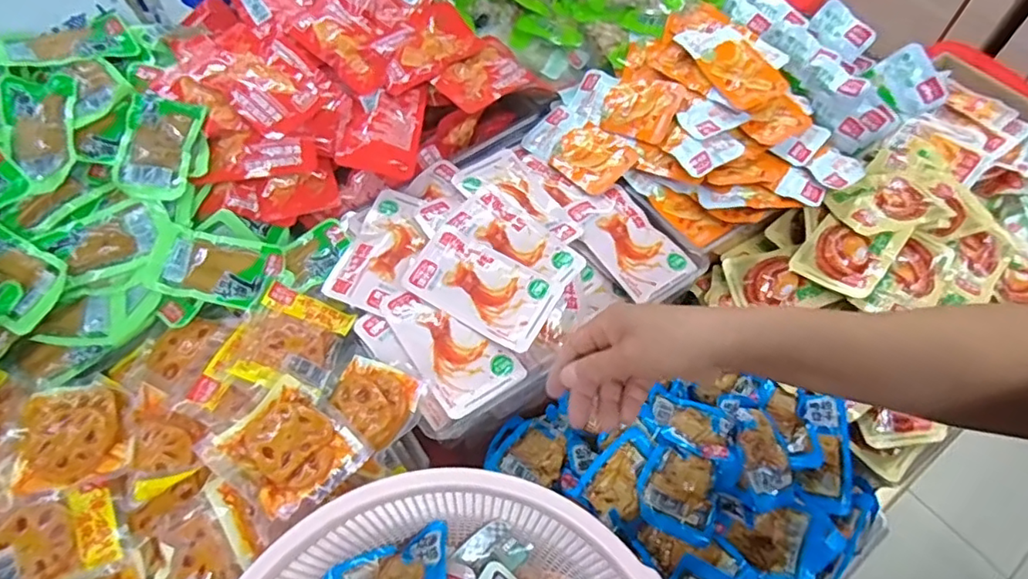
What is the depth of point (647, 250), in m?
0.549
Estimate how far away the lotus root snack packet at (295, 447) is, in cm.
43.4
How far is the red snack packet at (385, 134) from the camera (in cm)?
56.7
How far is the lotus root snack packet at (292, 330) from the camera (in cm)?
48.4
